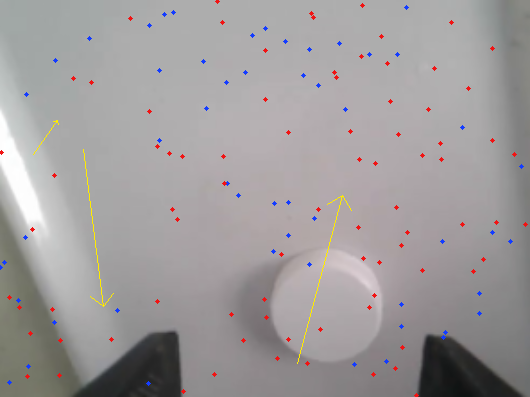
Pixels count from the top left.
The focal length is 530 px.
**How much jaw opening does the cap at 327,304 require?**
about 3.9 centimetres

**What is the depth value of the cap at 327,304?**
about 18.1 centimetres

